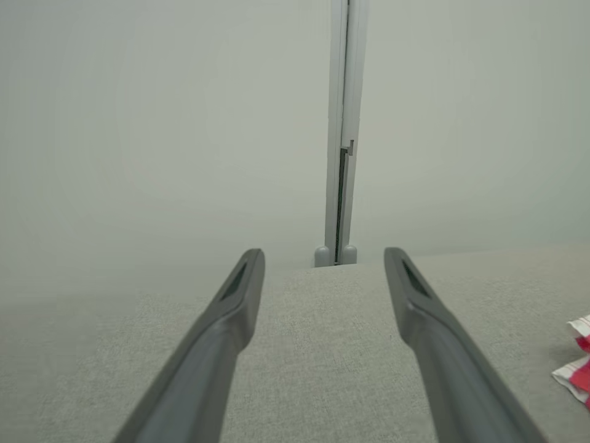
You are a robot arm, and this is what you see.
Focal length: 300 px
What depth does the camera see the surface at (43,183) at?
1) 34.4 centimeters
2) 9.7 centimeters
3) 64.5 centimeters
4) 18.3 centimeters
3
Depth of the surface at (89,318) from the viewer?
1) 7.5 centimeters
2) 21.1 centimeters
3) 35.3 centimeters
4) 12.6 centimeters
3
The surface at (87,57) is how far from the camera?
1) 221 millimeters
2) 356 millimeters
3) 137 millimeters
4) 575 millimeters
4
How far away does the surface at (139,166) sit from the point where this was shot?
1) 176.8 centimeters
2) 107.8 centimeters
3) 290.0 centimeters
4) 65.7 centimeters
4
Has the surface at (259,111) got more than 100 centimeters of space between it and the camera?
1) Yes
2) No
2
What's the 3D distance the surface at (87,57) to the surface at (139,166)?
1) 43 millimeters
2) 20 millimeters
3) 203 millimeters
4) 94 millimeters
3
